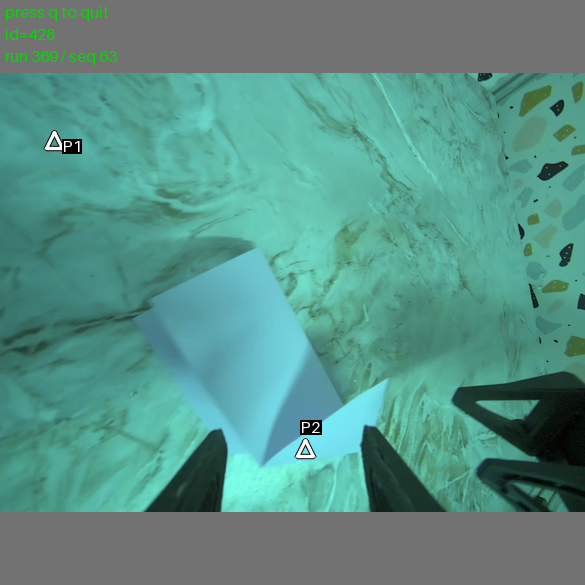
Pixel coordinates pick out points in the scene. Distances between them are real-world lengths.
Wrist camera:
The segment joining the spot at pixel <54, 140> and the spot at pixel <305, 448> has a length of 252 mm.
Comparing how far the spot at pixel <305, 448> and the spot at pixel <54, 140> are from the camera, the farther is the spot at pixel <305, 448>.
